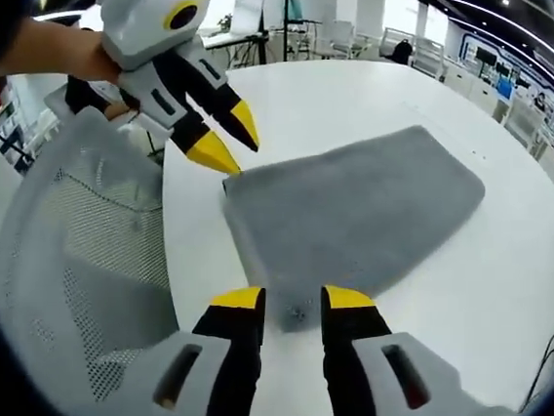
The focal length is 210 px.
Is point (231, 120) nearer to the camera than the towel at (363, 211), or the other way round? point (231, 120)
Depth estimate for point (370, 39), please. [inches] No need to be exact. 99
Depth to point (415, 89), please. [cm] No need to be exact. 52
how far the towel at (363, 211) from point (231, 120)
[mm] 179
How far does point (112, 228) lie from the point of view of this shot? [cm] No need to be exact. 18
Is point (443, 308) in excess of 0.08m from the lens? yes
